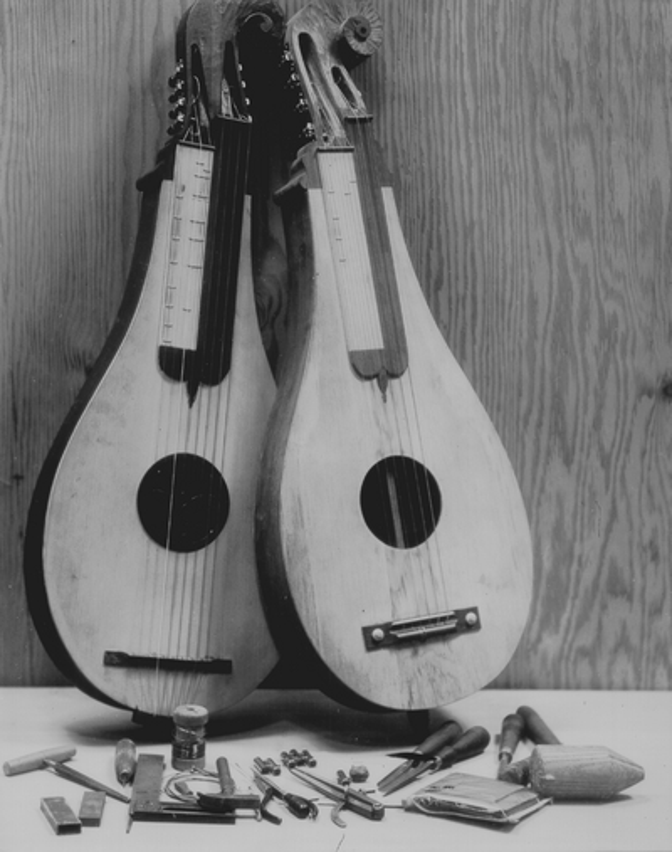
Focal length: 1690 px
Need to know how long the spool is before moving on. Roughly is fine.
8 centimeters

Guess how far the spool is from the lens. Roughly is fine.
204 centimeters

how wide the round sound hole at pixel (183, 503) is? Roughly is fine.
12 centimeters

how wide the hand tool at pixel (570, 767) is? Roughly is fine.
6 centimeters

